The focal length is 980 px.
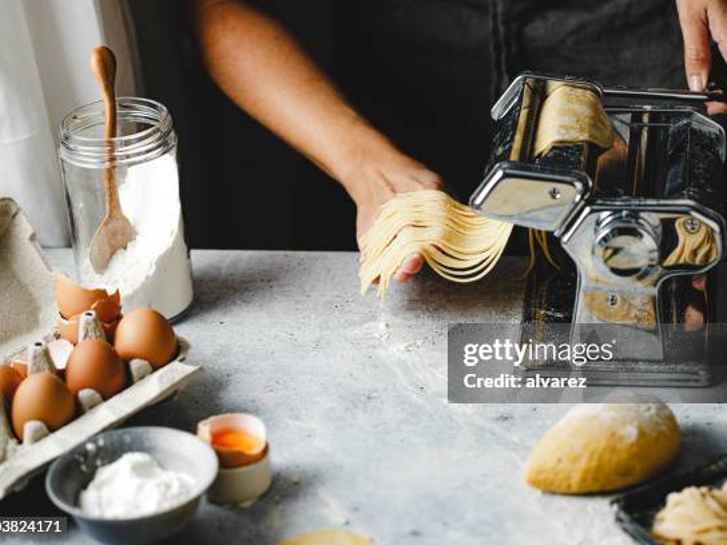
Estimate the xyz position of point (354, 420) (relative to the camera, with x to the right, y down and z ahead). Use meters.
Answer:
(-0.01, 0.16, 1.09)

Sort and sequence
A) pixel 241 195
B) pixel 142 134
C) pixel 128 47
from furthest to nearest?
pixel 241 195, pixel 128 47, pixel 142 134

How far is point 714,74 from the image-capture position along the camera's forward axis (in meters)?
1.33

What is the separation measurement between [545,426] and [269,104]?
0.75 metres

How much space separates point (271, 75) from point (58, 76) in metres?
0.33

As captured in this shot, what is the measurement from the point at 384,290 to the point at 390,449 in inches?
9.8

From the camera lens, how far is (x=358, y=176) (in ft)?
4.66

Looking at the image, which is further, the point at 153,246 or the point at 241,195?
the point at 241,195

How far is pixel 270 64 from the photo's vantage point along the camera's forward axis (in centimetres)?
158

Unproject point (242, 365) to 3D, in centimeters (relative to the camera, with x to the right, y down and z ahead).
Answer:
(-15, 11, 119)

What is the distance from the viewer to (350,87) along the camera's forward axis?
5.88 ft

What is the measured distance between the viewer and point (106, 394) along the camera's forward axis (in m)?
1.03

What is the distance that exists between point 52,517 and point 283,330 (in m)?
0.39

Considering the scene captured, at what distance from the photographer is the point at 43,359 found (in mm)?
1037

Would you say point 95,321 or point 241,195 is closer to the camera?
point 95,321

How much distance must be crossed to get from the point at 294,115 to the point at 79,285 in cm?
46

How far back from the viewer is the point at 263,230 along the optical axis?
208 cm

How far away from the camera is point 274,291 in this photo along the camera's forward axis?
1.34m

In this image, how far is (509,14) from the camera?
1566 millimetres

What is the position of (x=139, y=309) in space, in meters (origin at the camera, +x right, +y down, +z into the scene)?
(-0.26, 0.04, 1.14)

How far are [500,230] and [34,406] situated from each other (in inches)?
22.9

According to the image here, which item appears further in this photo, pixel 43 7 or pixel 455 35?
pixel 455 35

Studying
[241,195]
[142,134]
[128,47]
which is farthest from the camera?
[241,195]
